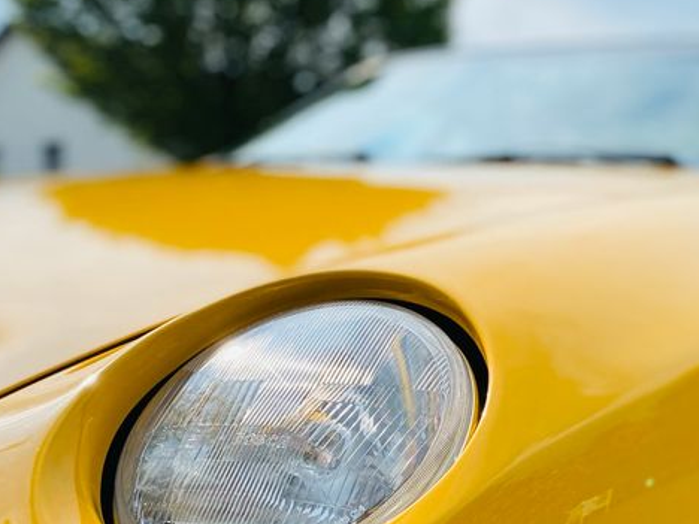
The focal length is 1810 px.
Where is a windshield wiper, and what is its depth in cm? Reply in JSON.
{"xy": [583, 157], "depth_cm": 304.5}
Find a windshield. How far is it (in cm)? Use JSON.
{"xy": [584, 109], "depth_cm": 338.2}
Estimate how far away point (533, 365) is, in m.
1.81
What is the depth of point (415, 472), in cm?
174.7
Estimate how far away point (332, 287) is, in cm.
190.9
